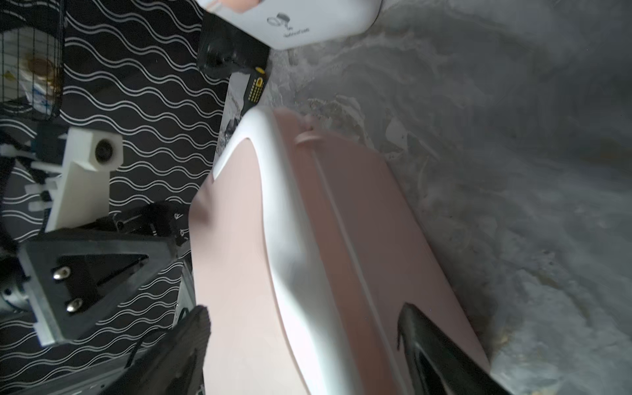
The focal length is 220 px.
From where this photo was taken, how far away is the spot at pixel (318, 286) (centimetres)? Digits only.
11
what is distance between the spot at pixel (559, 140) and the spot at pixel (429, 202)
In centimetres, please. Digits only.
9
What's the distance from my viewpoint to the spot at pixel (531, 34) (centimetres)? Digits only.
16
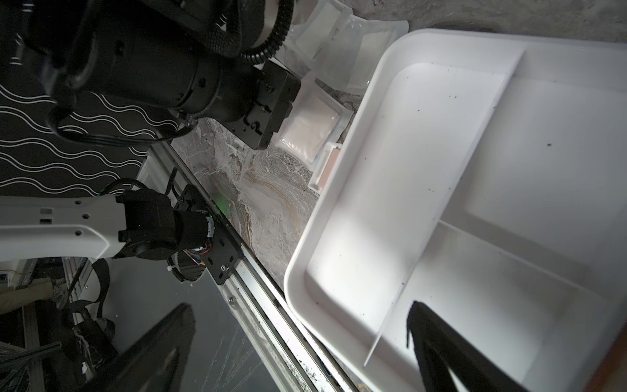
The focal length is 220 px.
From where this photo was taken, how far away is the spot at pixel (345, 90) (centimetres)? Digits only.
32
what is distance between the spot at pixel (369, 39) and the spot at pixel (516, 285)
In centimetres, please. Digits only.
31
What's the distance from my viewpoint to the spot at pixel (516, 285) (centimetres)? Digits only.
13
